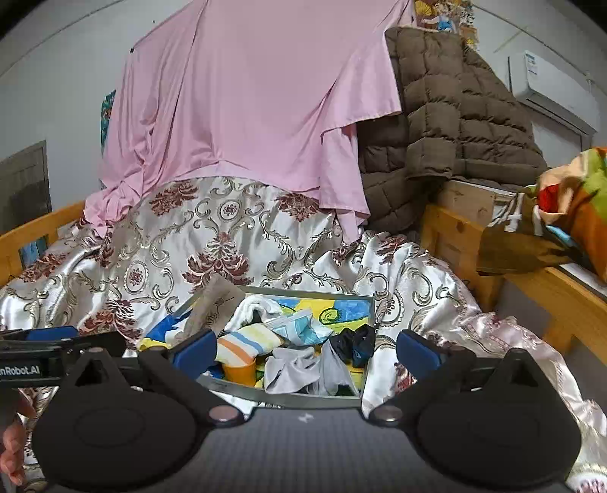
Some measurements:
Question: depth from camera for the spot at 291,203
Roughly is fine.
Answer: Approximately 74 cm

Question: How far away from the viewer does the spot at 286,218 sit? Roughly is fine.
Answer: Approximately 70 cm

Question: What distance separates the spot at 161,283 from the camera? Roughly is fine.
Answer: Approximately 59 cm

Question: Report the depth value at the spot at 332,43. Roughly is fine.
Answer: Approximately 86 cm

Question: Which one is less deep in the scene, the spot at 427,182 or the spot at 353,339?
Answer: The spot at 353,339

